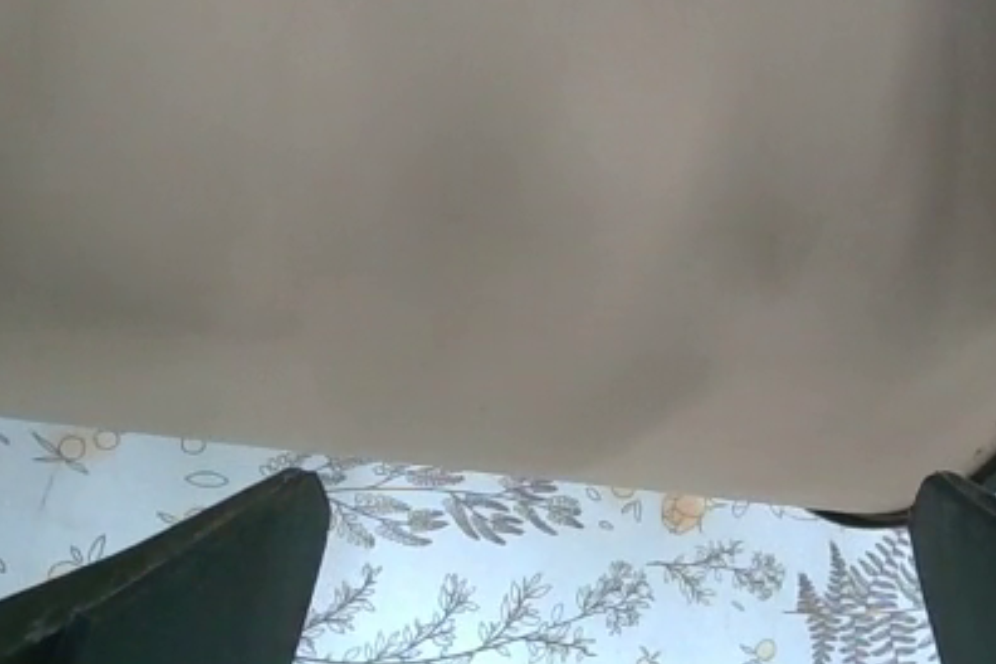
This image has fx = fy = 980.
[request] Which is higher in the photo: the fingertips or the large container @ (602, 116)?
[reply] The large container @ (602, 116)
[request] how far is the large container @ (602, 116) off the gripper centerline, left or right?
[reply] Left: 0.2 cm
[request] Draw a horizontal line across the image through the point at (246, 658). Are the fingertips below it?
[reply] No
